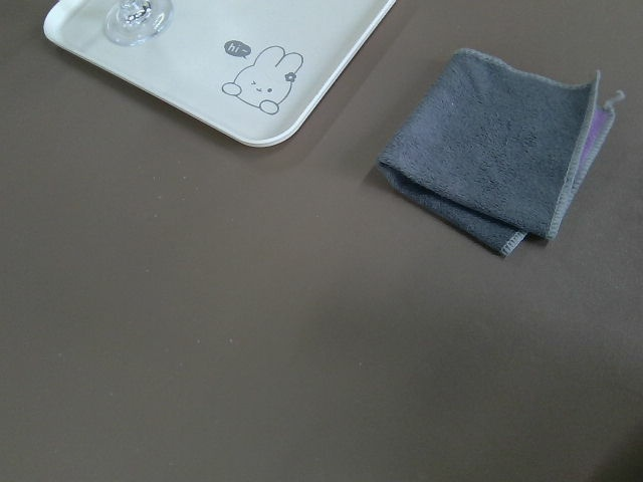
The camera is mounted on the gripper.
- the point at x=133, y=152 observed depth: 39 centimeters
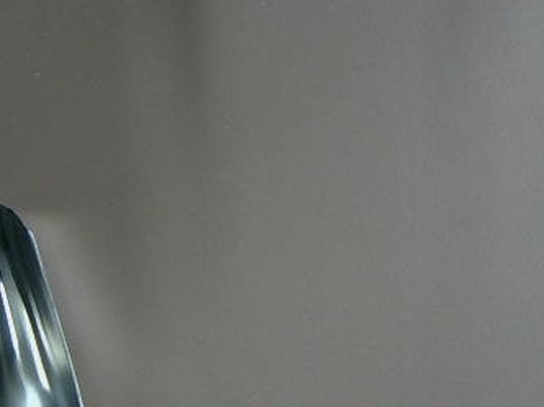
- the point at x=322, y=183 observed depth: 31 centimeters
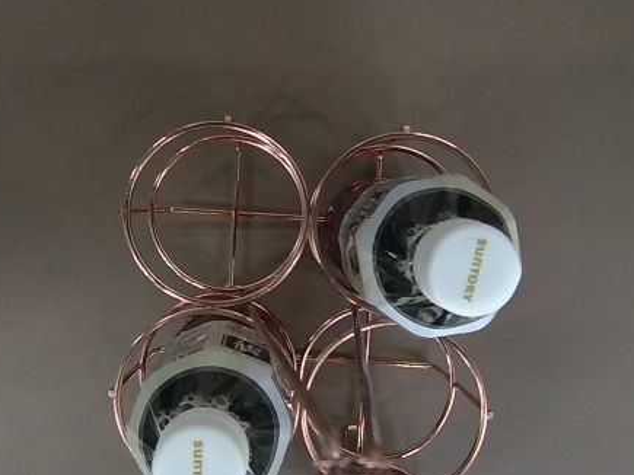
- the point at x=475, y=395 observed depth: 44 centimeters
